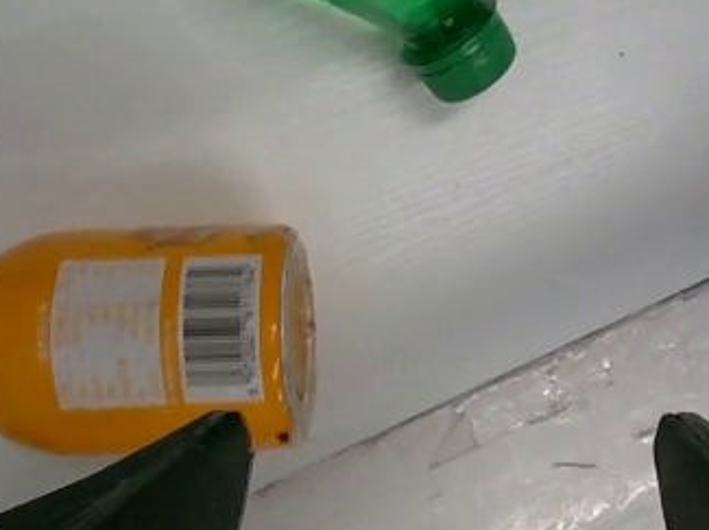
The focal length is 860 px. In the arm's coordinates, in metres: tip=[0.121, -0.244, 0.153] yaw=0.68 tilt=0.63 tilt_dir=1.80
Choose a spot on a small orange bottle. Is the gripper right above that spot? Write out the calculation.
Small orange bottle: pixel (88, 343)
Going straight down, the gripper lands at: (327, 244)
Gap right in the picture ≈ -0.068 m
Gap up in the picture ≈ -0.006 m
Picture right, in the arm's axes = (cos(yaw), sin(yaw)) = (cos(0.68), sin(0.68)) = (0.778, 0.629)
Picture up, in the arm's axes = (-sin(yaw), cos(yaw)) = (-0.629, 0.778)
Move = gap right × picture right + gap up × picture up = -0.068 × (0.778, 0.629) + (-0.006) × (-0.629, 0.778) = (-0.049, -0.047) m
New position = tip + move = (0.121, -0.244) + (-0.049, -0.047) = (0.072, -0.291) m
Distance to move = √((-0.049)² + (-0.047)²) = 0.068 m
Lined up (within 0.02 m)? 0.068 ≥ 0.02, so no
